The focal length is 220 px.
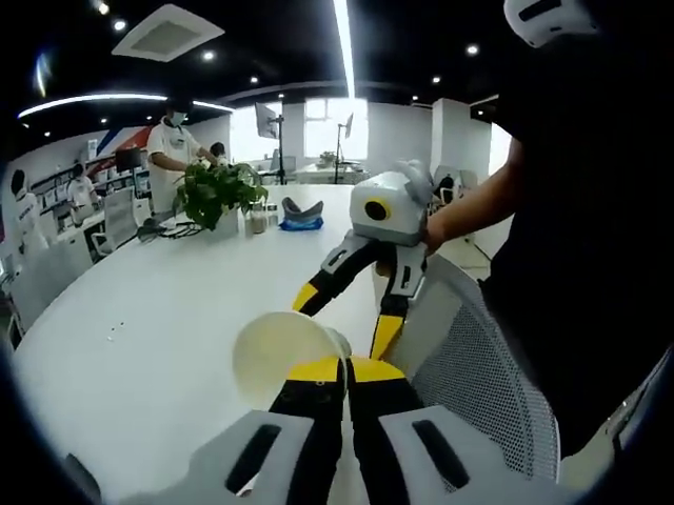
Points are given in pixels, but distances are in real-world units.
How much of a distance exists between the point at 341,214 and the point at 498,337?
3.175 feet

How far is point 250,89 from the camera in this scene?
12.996 ft

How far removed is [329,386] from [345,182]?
3467 millimetres

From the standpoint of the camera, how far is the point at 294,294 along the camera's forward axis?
0.503 metres

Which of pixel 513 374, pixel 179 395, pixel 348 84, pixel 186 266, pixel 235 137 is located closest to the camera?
pixel 513 374

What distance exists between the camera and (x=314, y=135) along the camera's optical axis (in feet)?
16.290

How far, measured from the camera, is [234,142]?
4.853 meters

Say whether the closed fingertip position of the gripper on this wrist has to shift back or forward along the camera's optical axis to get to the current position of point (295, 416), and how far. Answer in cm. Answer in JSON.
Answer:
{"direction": "back", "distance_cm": 6.7}

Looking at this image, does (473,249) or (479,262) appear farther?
(473,249)

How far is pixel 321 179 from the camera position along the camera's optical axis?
3470mm

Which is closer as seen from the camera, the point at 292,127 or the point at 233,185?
the point at 233,185

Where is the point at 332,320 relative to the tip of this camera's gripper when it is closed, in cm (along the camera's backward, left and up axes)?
(-30.4, 1.6, -8.5)

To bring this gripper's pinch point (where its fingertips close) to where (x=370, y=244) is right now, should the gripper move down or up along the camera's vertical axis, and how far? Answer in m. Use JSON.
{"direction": "up", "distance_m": 0.059}

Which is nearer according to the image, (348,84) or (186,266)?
(186,266)

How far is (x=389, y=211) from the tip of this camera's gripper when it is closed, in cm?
12.8

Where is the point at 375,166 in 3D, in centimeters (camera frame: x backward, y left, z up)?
(-510.6, -81.8, 206.7)

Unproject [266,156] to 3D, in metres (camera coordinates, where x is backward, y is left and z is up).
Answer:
(-4.951, 1.850, 2.369)

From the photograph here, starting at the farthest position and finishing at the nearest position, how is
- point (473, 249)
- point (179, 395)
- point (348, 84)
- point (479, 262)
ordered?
point (348, 84), point (473, 249), point (479, 262), point (179, 395)

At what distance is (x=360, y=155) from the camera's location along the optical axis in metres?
5.080

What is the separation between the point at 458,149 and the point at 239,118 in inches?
215.73

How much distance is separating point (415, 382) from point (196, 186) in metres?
0.843

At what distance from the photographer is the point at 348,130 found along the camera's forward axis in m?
2.784

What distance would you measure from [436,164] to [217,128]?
5726 millimetres

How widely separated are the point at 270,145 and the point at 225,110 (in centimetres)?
184.2

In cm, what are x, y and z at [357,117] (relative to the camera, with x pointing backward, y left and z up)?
(-481.9, -39.3, 334.5)

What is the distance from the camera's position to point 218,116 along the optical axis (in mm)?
4594

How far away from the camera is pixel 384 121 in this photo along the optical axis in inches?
188.19
